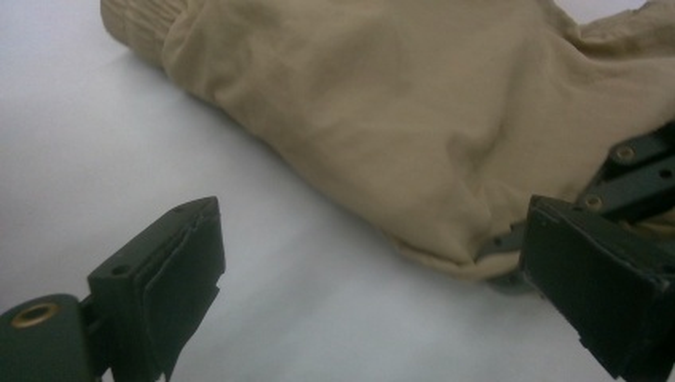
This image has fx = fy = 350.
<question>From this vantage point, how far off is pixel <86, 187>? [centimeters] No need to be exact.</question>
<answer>15 cm</answer>
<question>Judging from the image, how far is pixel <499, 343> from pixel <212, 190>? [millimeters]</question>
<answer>147 mm</answer>
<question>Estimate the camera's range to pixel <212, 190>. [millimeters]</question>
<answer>164 mm</answer>
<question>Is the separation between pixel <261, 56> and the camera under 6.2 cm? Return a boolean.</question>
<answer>false</answer>
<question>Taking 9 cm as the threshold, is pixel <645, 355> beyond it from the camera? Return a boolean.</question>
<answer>false</answer>
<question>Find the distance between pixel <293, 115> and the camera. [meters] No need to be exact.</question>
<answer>0.14 m</answer>
